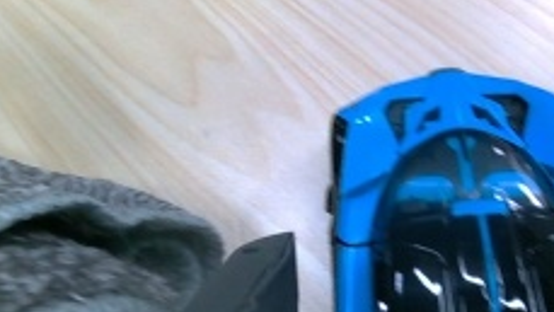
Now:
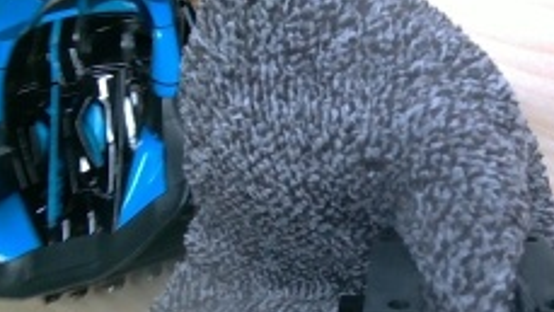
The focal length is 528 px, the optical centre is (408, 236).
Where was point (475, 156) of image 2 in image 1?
out of view
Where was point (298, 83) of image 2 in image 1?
out of view
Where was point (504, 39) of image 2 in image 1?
out of view
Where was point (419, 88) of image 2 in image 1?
out of view
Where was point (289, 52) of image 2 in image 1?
out of view
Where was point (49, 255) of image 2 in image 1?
out of view
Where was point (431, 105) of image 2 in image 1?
out of view
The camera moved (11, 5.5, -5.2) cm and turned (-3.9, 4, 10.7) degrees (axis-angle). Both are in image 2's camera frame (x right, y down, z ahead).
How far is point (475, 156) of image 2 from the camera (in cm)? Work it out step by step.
Match in image 1: out of view, so can't triangulate
Estimated depth ≈ 7.8 cm
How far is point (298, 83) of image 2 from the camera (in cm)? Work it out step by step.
Match in image 1: out of view, so can't triangulate
Estimated depth ≈ 8.6 cm
